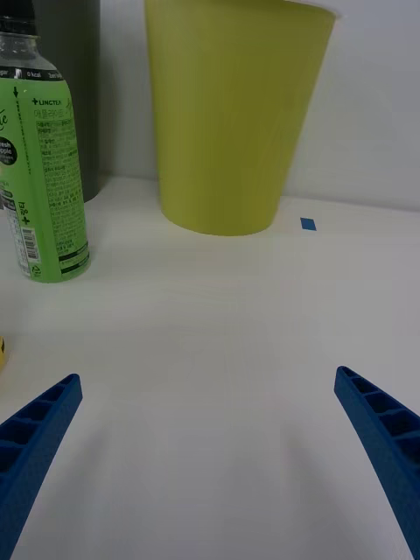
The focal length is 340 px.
<question>I'd like to know the distance between the spot at pixel column 141, row 374 and the spot at pixel column 346, row 542. Give it in meters. Leave out the unit.</question>
<answer>0.147</answer>
<question>Which is further into the scene, the spot at pixel column 152, row 87 or the spot at pixel column 218, row 388?</question>
<answer>spot at pixel column 152, row 87</answer>
<question>In this photo, does the spot at pixel column 391, row 192 lie less than 0.3 metres from the point the shot was taken from? Yes or no?</question>
<answer>no</answer>
<question>Please identify which of the spot at pixel column 369, row 480 and the spot at pixel column 45, row 262 is nearest the camera.</question>
<answer>spot at pixel column 369, row 480</answer>
<question>Please determine how far apart the spot at pixel column 45, row 262 and the spot at pixel column 391, row 192 are. Give it in meters. Leave out the unit.</question>
<answer>0.506</answer>
<question>Please tell me whether the spot at pixel column 141, row 374 or the spot at pixel column 346, row 542 is farther from the camera.</question>
<answer>spot at pixel column 141, row 374</answer>
